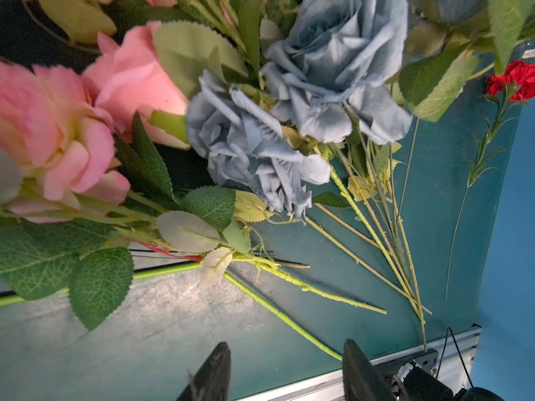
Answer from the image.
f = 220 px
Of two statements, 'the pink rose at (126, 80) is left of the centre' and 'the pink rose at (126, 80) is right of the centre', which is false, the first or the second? The second.
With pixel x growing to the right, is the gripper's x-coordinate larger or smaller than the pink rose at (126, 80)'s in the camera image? Larger.
